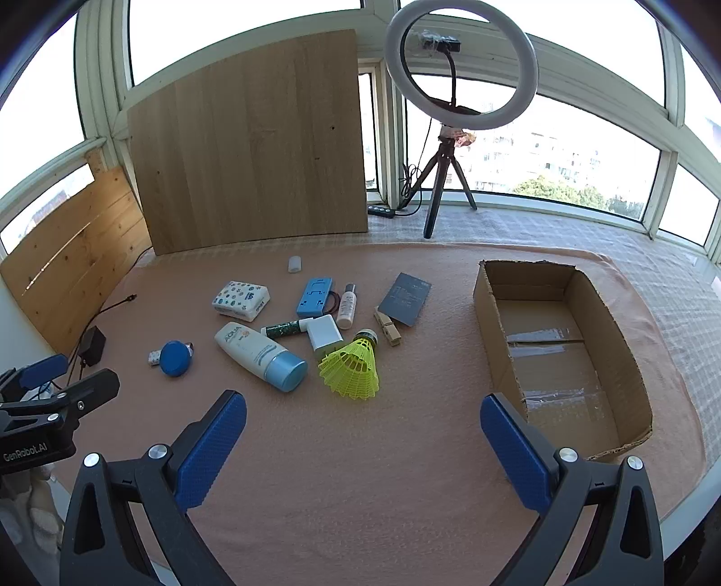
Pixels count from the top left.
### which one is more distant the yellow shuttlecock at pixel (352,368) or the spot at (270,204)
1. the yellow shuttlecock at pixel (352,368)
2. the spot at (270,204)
2

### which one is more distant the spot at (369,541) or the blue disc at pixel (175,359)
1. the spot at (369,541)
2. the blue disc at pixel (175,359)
2

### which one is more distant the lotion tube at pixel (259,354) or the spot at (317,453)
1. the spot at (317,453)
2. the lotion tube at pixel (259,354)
2

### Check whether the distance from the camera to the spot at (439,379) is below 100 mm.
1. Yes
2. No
2

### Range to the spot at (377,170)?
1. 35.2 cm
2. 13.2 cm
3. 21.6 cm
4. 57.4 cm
4

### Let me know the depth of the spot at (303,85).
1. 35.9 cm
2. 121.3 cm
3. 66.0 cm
1

